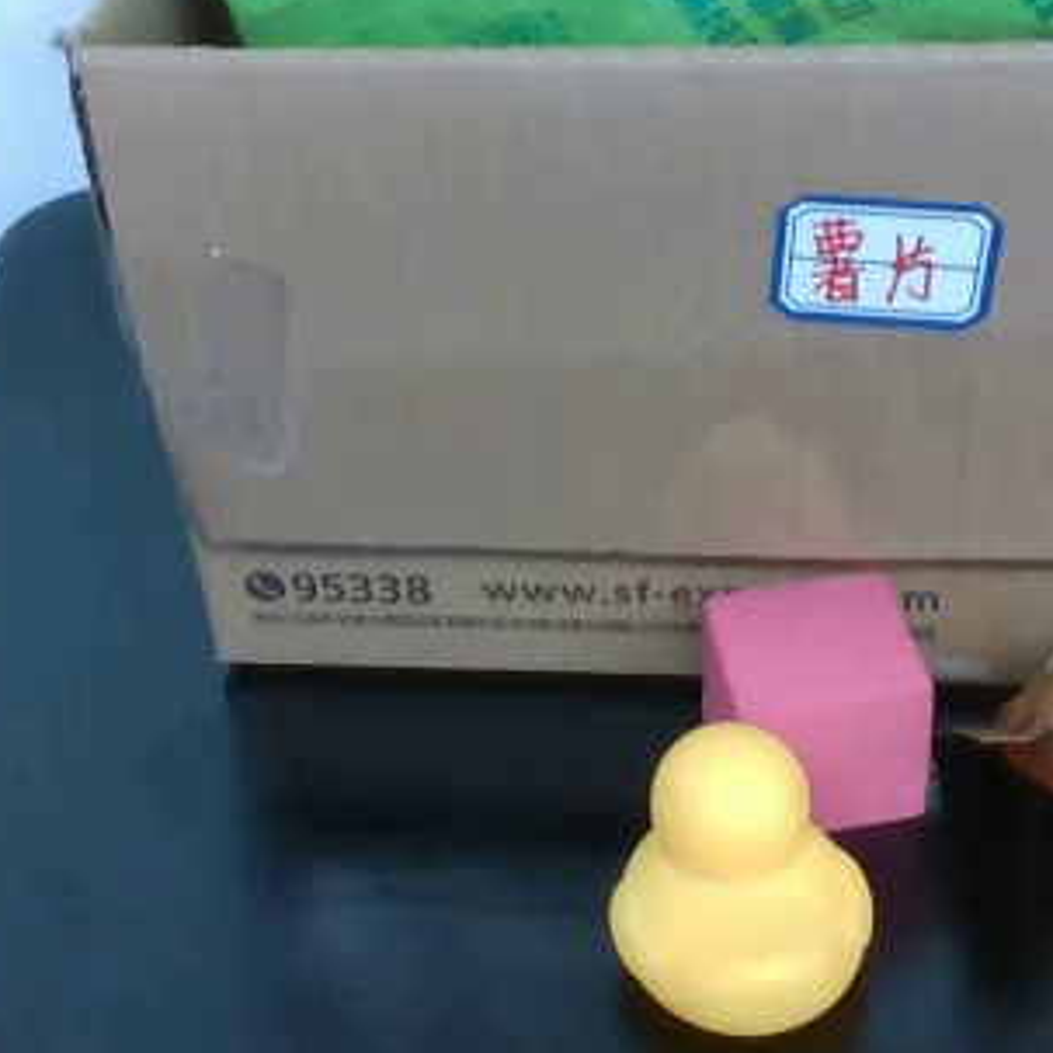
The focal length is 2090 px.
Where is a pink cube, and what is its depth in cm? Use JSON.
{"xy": [818, 696], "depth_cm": 38.6}
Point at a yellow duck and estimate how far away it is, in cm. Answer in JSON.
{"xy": [738, 894], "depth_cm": 36.4}
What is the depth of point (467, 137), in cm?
34.6
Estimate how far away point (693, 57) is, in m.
0.33
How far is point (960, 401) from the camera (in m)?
0.37
